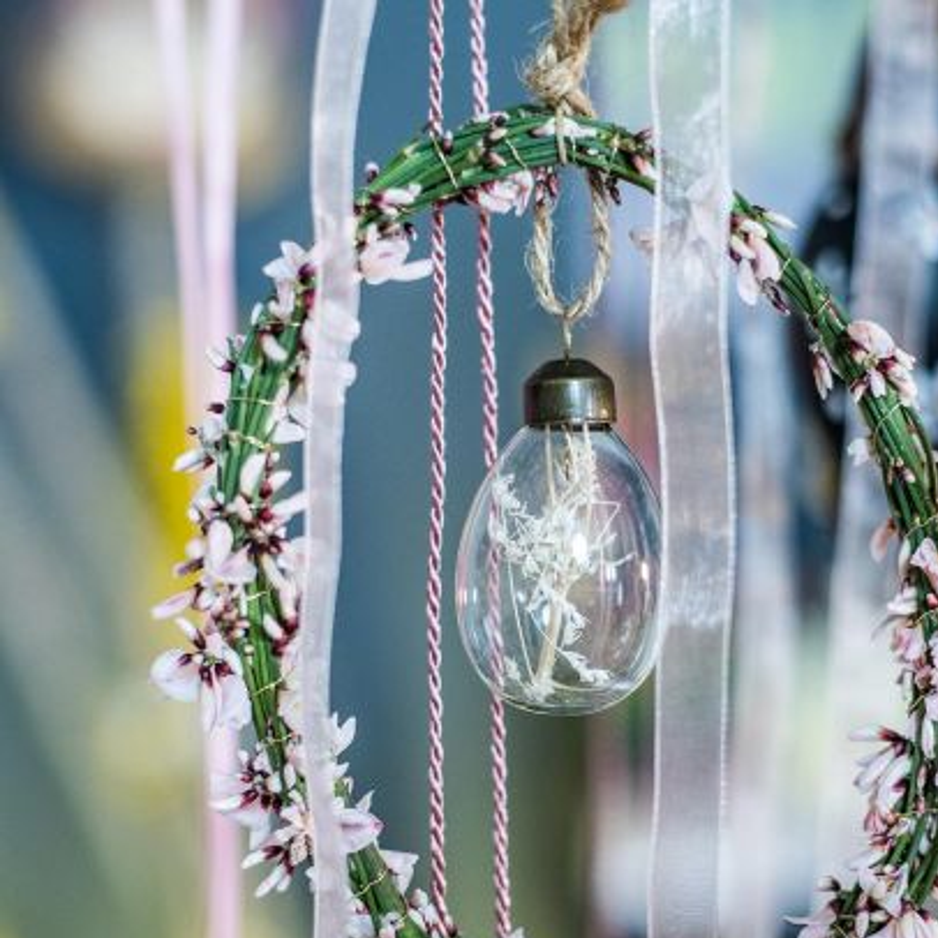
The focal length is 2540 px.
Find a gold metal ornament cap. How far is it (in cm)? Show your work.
Pixel: (569, 396)
Opposite edges: (523, 393), (613, 396)
Apparent span = sqrt((613 - 523)^2 + (396 - 393)^2) = 90 px
Physical span: about 1.5 cm
Depth = focal length * physical span / apparent span = 2540 * 1.5 / 90 = 42.3 cm
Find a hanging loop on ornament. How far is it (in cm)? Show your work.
Pixel: (548, 262)
Opposite edges: (567, 354), (590, 174)
Apparent span = sqrt((590 - 567)^2 + (354 - 174)^2) = 181 px
Physical span: about 3.1 cm
Depth = focal length * physical span / apparent span = 2540 * 3.1 / 181 = 43.5 cm
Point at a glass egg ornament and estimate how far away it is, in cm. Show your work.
Pixel: (562, 553)
Opposite edges: (553, 710), (571, 359)
Apparent span = sqrt((571 - 553)^2 + (710 - 359)^2) = 351 px
Physical span: about 6.0 cm
Depth = focal length * physical span / apparent span = 2540 * 6.0 / 351 = 43.4 cm
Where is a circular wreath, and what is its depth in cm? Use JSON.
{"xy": [382, 883], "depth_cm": 44.5}
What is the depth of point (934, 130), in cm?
56.8
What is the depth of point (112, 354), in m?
0.540
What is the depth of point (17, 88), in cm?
53.0
